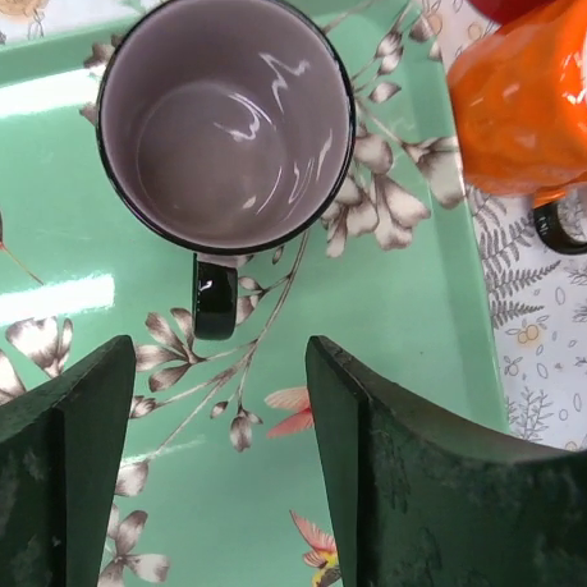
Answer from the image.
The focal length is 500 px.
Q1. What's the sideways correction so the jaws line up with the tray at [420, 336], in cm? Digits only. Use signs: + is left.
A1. -11.1

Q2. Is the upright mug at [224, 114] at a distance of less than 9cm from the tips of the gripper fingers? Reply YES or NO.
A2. NO

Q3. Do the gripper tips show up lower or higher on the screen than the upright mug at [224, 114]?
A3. lower

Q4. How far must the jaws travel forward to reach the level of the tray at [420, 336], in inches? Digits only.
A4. 2.9

